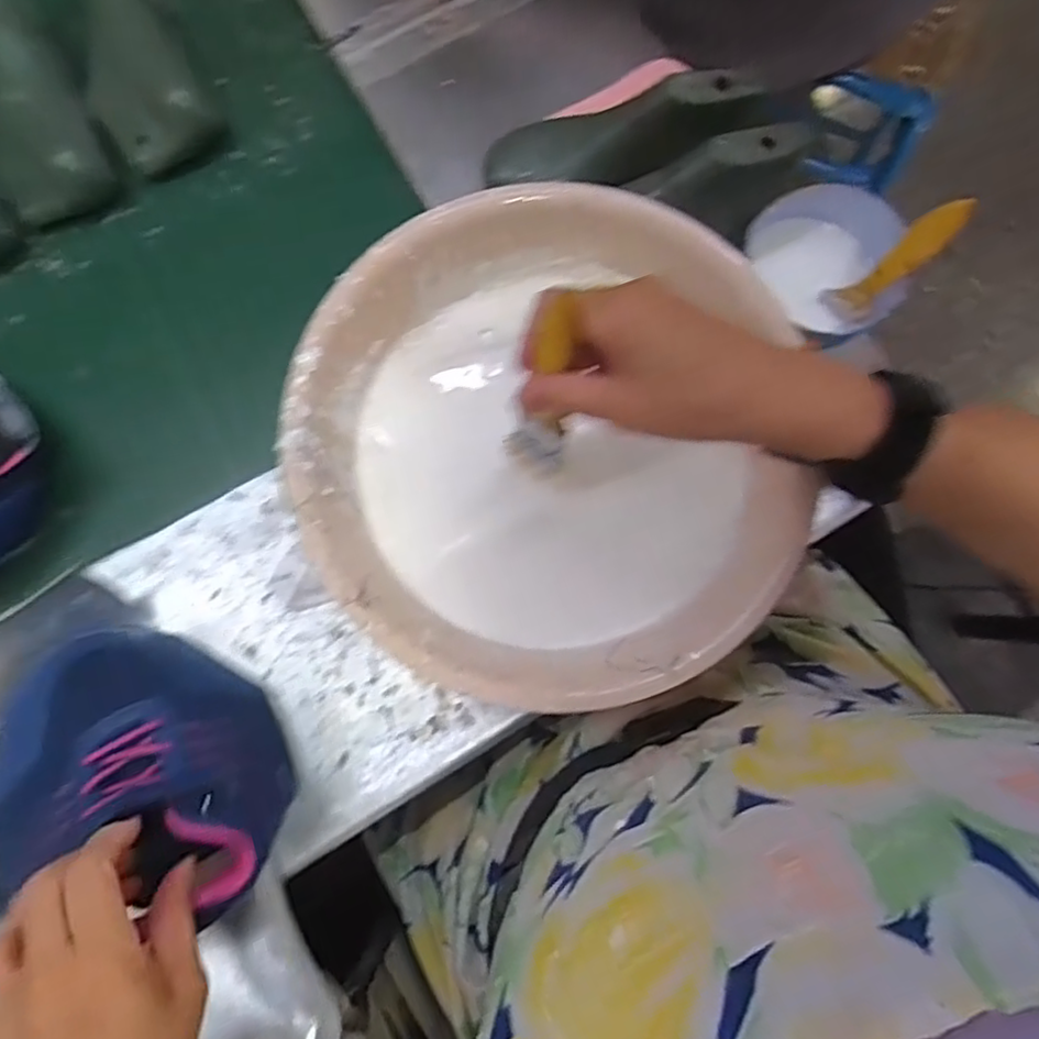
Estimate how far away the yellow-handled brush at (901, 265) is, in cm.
45.0
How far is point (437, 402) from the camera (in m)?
0.41
